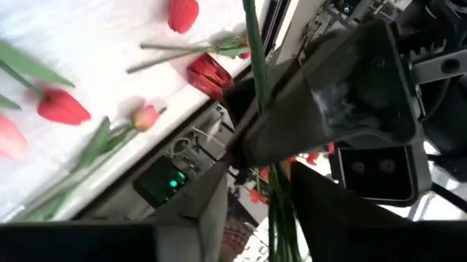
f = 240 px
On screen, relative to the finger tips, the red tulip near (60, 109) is higher.
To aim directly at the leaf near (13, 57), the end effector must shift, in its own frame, up.
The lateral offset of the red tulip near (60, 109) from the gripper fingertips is 7.4 inches to the left.
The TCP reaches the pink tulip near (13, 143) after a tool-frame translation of 8.5 inches to the left, 1.1 inches down and 4.0 inches forward.
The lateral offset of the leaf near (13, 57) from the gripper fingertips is 7.4 inches to the left.
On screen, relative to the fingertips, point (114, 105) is higher.
